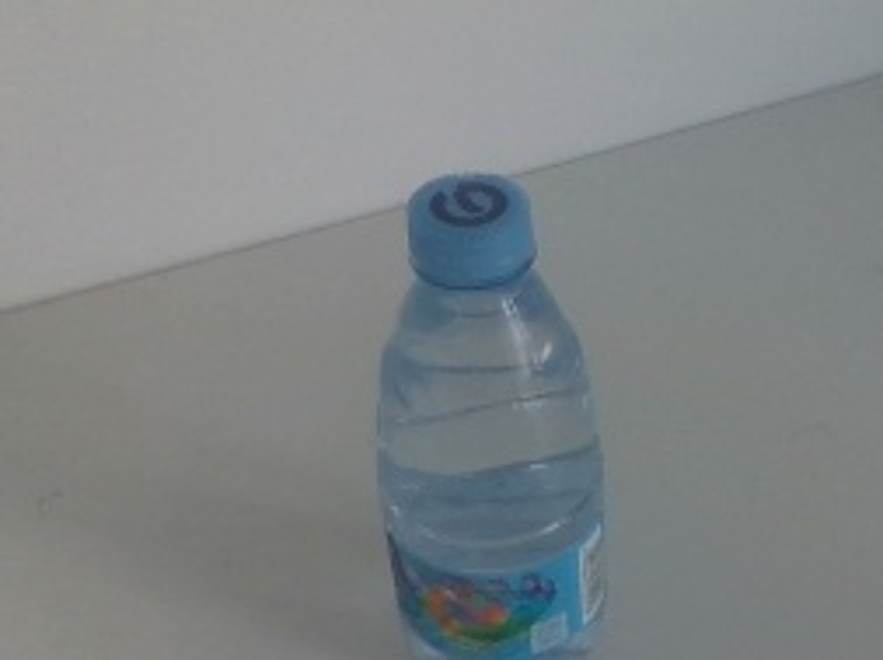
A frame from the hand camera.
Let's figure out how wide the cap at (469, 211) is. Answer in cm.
3.0 cm
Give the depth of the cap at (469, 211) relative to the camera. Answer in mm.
392 mm
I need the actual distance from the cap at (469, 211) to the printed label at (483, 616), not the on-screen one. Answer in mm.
121 mm
